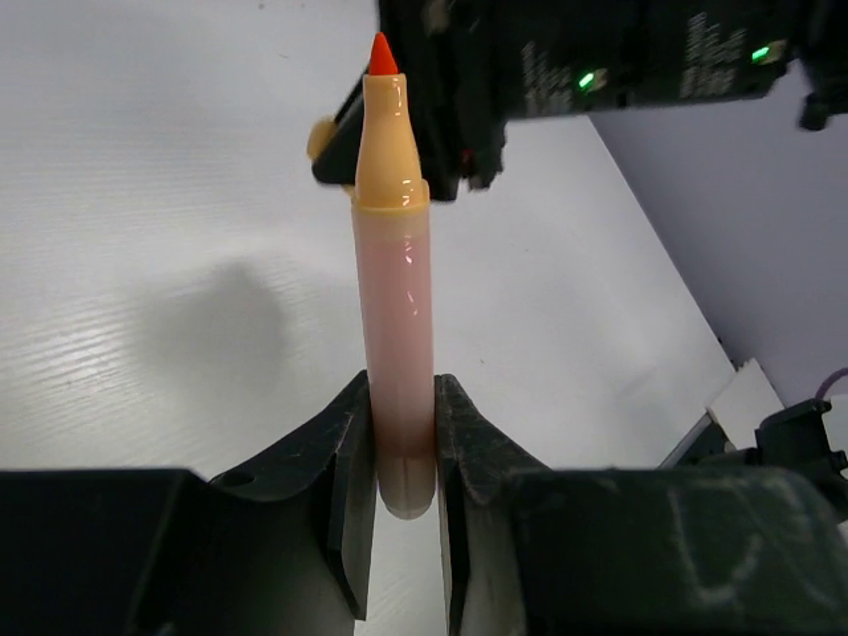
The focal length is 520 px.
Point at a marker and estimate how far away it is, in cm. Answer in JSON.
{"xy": [390, 191], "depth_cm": 9.0}
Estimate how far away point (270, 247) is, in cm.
33.7
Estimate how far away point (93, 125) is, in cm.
29.9
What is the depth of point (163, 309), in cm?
28.1
